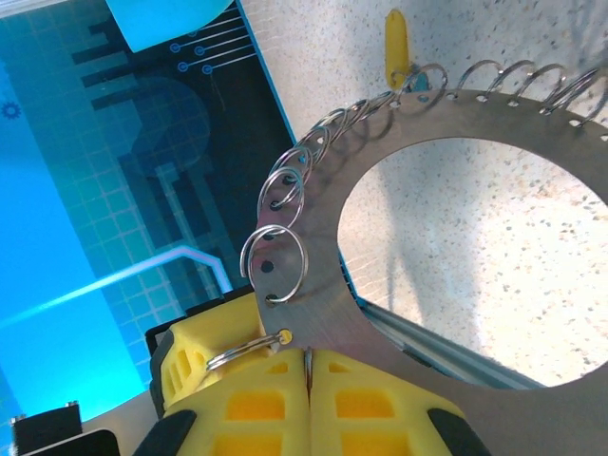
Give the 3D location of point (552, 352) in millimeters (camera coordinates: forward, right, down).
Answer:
(220, 148, 73)

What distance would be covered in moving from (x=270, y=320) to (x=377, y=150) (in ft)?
0.236

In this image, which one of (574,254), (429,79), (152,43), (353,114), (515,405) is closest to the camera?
(515,405)

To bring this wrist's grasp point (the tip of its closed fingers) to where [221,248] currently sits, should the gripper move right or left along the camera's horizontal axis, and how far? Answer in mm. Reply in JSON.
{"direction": "left", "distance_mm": 153}

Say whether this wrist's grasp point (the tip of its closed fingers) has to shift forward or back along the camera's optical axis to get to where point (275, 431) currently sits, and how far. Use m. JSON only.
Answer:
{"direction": "back", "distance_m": 0.034}

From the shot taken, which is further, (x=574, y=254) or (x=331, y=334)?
(x=574, y=254)

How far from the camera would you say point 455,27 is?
19.4 cm

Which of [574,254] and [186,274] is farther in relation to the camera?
[186,274]

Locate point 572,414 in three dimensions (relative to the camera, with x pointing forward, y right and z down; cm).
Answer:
(11.0, 7.9, 5.4)

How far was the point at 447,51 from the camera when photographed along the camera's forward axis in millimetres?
206

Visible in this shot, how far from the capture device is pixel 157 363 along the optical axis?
156mm

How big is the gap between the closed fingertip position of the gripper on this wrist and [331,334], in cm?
2.2

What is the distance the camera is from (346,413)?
0.072m

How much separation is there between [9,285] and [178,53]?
49.4 cm

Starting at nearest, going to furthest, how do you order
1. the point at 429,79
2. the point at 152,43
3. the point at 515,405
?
the point at 515,405 < the point at 429,79 < the point at 152,43

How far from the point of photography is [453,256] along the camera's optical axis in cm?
28.7

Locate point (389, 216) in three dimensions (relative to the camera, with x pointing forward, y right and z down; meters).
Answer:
(0.374, 0.085, -0.016)

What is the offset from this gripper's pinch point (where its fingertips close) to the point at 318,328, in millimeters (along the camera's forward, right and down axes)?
(21, 3, -5)

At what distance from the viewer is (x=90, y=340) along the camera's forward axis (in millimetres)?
632

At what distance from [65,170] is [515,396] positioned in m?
0.726

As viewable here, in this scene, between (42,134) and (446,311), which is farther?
(42,134)

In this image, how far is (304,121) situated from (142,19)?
31.6 centimetres

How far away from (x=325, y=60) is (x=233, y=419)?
0.372 meters

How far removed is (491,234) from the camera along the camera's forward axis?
23.3 cm

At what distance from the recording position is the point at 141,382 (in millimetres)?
644

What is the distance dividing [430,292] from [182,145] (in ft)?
1.678

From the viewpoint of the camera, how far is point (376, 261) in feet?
1.550
